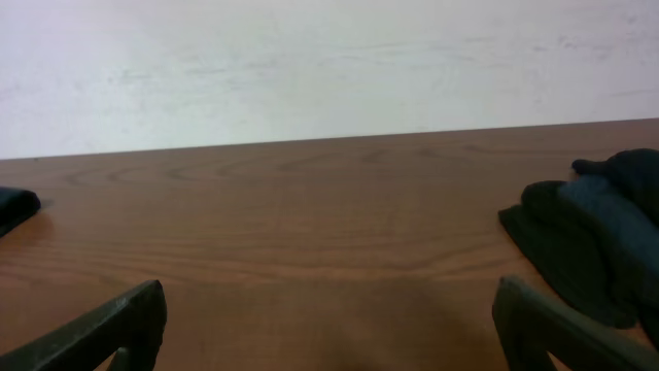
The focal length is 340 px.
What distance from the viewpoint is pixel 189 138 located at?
2.046ft

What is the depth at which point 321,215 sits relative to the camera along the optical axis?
40.7cm

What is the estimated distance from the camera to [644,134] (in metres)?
0.49

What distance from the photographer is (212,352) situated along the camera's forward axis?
0.27 m

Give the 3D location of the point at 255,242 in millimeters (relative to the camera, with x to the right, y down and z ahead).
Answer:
(-80, 66, 379)

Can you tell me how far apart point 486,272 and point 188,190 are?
0.41m

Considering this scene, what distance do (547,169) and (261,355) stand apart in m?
0.42

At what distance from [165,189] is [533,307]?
52.1 cm

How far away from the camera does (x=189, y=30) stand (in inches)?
20.65

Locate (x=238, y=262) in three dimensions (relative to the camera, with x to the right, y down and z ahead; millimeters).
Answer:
(-93, 83, 354)

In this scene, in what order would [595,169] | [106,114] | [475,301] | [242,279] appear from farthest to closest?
1. [106,114]
2. [595,169]
3. [242,279]
4. [475,301]

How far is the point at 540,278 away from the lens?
0.30m

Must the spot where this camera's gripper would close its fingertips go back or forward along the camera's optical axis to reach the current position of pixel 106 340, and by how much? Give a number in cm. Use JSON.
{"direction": "back", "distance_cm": 2.2}

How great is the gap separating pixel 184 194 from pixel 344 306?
31.0 centimetres

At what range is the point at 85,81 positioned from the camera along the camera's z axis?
1.916ft

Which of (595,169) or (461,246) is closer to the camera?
(461,246)

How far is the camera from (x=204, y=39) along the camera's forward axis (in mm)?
530

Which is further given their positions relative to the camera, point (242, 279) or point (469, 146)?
point (469, 146)

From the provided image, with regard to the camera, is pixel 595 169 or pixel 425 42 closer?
pixel 595 169

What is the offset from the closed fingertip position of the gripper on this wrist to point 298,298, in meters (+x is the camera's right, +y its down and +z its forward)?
(-0.026, 0.070, 0.211)

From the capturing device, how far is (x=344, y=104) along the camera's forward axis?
1.847 feet

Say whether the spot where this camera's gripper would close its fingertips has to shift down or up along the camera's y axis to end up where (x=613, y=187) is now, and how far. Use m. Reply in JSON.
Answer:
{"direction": "up", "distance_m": 0.032}

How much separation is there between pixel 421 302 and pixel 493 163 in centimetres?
27.0

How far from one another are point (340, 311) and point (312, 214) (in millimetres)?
146

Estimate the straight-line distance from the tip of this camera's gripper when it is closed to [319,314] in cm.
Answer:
20.8

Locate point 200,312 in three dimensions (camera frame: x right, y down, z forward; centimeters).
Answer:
(-11.5, 11.7, 30.2)

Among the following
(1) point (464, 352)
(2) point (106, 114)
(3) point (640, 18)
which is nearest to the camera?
(1) point (464, 352)
